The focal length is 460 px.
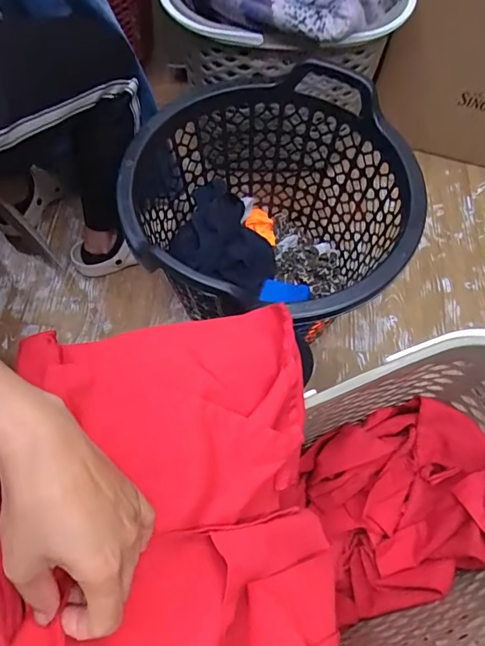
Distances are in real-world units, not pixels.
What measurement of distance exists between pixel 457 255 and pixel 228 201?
0.525 m

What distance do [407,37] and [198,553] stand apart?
96.4 centimetres

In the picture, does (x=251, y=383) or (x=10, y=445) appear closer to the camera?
(x=10, y=445)

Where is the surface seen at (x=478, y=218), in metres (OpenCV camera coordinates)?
(0.543, -0.241, 1.050)

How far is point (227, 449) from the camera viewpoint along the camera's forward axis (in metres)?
0.445

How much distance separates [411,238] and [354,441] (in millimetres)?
314

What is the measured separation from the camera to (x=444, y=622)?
580 mm

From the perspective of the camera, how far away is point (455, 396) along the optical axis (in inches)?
26.30

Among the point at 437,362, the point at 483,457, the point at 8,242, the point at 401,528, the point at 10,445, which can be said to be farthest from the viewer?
the point at 8,242

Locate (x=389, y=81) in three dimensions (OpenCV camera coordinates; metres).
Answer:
(0.317, -0.521, 0.984)

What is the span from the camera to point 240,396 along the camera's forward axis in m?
0.466

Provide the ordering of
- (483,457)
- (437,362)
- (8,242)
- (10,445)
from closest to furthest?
(10,445), (437,362), (483,457), (8,242)

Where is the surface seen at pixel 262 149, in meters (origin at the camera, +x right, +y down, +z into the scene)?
(0.040, -0.336, 0.883)

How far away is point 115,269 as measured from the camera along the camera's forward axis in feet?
3.288

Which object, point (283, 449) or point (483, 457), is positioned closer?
point (283, 449)

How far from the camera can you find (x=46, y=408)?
29.5cm

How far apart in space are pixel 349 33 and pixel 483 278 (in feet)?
1.907

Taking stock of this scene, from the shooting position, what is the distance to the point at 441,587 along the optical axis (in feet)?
2.208

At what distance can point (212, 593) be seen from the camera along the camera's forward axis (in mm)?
385

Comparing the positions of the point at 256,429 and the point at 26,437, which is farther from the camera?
the point at 256,429

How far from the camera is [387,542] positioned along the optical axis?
28.23 inches

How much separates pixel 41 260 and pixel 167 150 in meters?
0.457

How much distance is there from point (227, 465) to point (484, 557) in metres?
0.458
